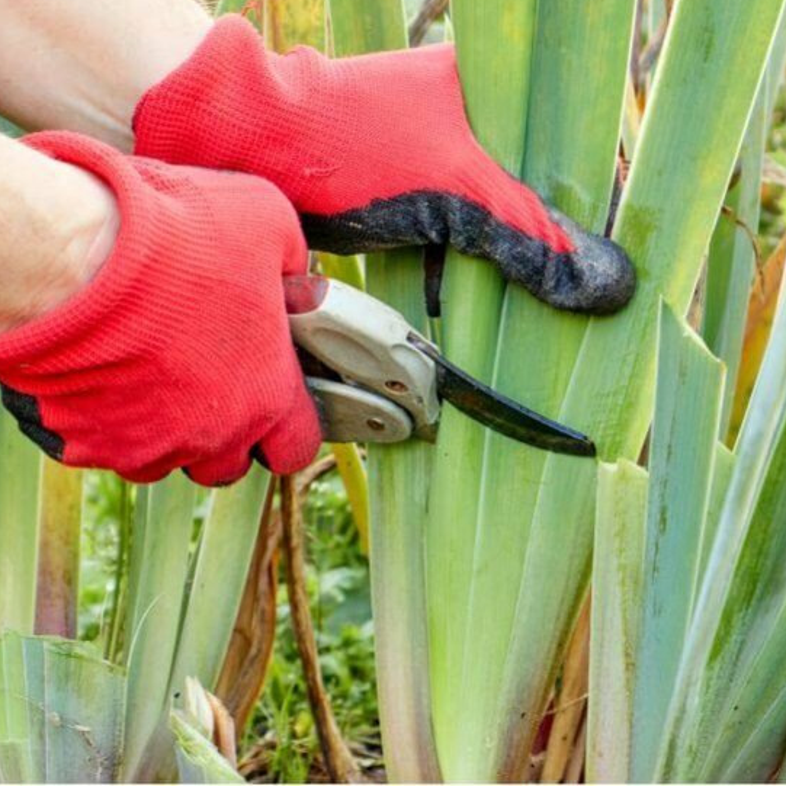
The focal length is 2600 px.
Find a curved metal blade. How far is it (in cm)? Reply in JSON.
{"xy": [501, 408], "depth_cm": 79.8}
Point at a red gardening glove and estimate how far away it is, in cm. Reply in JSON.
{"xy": [374, 160], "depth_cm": 82.1}
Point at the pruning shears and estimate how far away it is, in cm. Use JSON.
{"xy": [393, 377], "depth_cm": 80.5}
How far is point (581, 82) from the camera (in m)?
0.779
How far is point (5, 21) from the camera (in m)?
0.857
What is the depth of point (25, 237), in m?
0.750
